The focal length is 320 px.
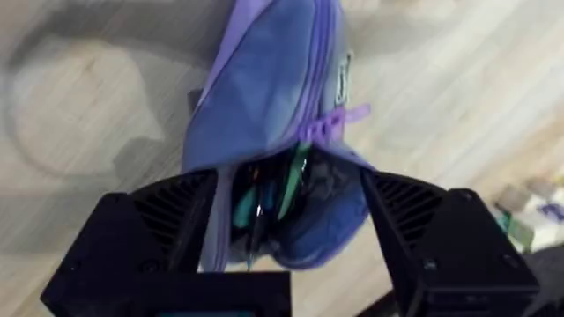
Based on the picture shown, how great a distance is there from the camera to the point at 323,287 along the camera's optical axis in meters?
0.371

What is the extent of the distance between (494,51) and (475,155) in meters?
0.108

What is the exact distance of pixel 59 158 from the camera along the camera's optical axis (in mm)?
240

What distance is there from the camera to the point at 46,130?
0.230m

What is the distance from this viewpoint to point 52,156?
23.8 cm

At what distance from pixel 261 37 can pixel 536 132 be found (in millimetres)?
334

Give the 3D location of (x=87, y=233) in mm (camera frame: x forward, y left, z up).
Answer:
(137, 84, -34)

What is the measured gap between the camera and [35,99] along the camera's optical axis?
220 mm

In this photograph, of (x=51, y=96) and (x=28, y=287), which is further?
(x=28, y=287)

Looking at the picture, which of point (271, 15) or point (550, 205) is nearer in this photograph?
point (271, 15)

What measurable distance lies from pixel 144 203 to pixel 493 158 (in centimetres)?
35.6

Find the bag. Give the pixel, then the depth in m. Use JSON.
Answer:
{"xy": [263, 97], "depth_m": 0.188}

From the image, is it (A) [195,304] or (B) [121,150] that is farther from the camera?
(B) [121,150]

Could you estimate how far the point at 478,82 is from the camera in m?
0.305

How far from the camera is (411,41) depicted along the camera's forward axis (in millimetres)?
271

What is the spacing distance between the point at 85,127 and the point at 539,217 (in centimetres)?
44.0

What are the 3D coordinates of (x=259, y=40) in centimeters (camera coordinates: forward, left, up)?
(19.4, 1.6, 6.8)

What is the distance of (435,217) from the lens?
15.3 cm
